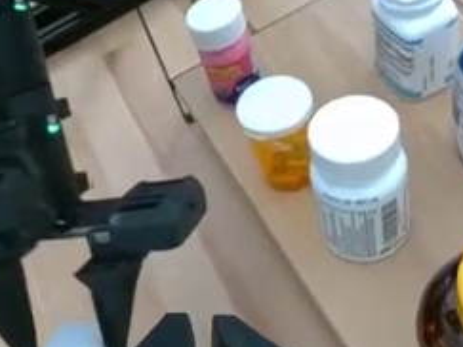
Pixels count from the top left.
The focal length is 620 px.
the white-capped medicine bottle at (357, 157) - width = 0.047 meters
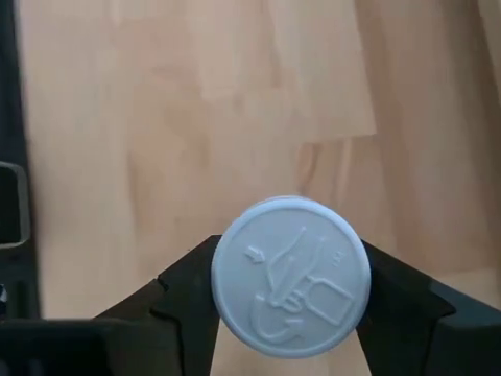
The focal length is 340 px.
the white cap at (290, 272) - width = 0.037 meters
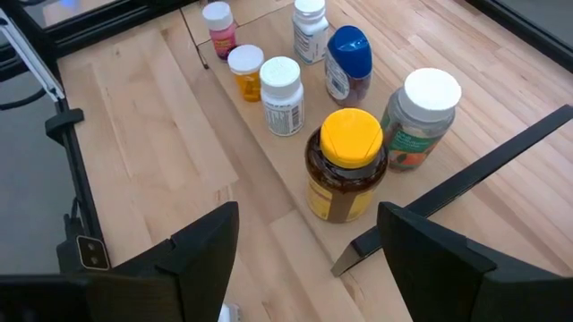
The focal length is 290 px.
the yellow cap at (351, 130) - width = 0.046 meters
